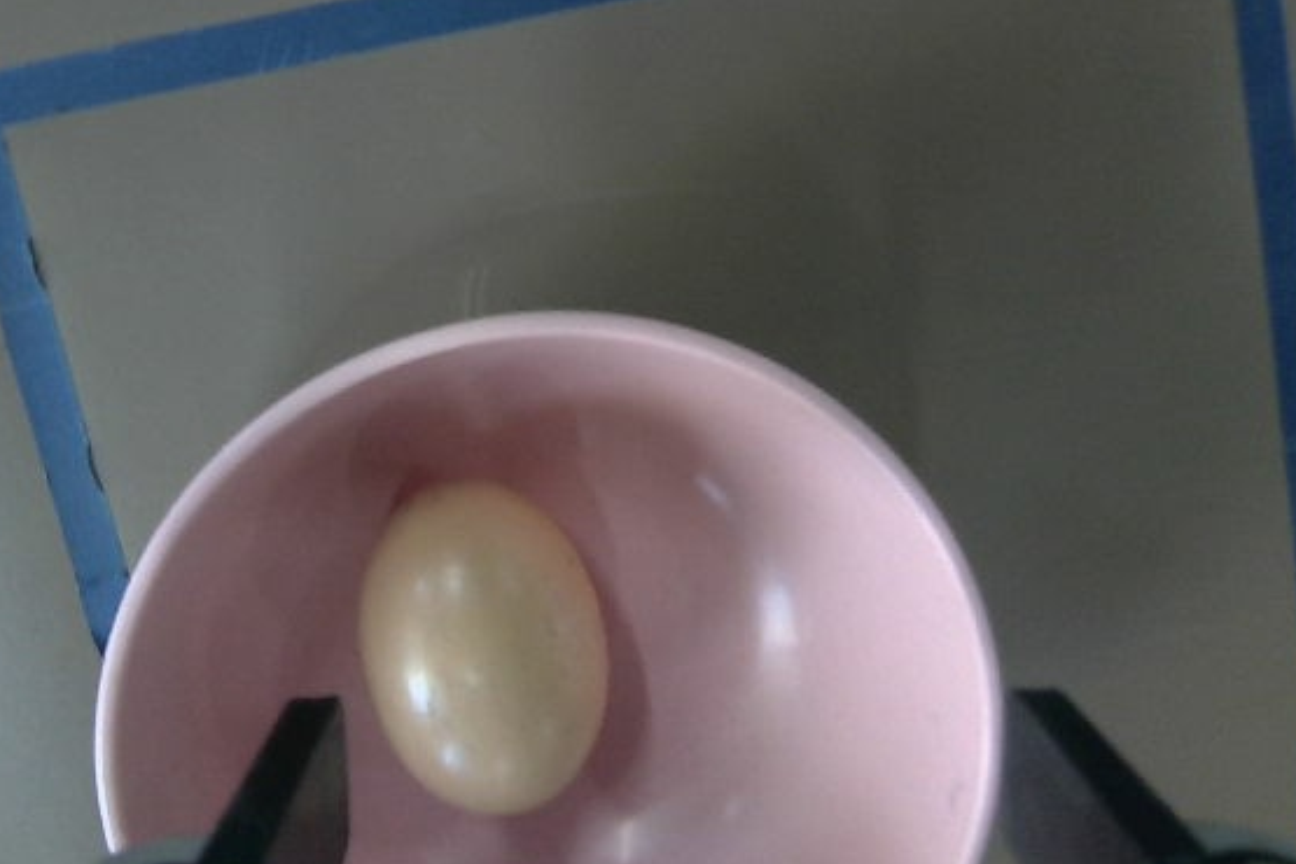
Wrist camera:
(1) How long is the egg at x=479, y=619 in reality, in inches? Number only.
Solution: 2.4
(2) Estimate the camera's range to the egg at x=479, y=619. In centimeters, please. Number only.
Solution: 18.6
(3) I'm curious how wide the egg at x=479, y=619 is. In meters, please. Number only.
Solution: 0.043
